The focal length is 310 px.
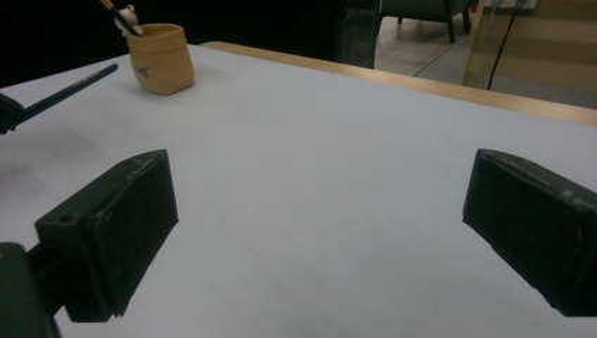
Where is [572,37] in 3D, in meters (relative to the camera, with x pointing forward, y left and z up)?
(1.126, -1.014, 0.486)

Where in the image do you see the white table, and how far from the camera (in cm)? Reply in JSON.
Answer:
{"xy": [317, 157], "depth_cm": 28.5}

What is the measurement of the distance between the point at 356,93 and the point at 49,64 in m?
1.042

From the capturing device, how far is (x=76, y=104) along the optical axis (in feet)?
1.331

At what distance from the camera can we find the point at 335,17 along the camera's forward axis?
146.2cm

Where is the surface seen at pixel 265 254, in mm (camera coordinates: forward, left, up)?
(200, 21, -56)

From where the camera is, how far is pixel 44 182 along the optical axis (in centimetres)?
27.1

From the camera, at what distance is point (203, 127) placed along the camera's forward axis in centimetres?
34.1

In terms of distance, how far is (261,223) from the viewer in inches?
8.75

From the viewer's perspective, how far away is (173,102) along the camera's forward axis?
40.0 cm

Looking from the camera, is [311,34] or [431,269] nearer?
[431,269]

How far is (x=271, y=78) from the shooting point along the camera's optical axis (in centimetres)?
45.4

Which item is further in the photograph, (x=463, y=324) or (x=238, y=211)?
(x=238, y=211)

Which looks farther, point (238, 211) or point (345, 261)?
point (238, 211)

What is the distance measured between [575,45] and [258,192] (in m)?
1.464

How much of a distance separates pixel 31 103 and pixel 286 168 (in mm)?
387

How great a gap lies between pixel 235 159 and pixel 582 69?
4.841ft

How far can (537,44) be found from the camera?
119.4 cm
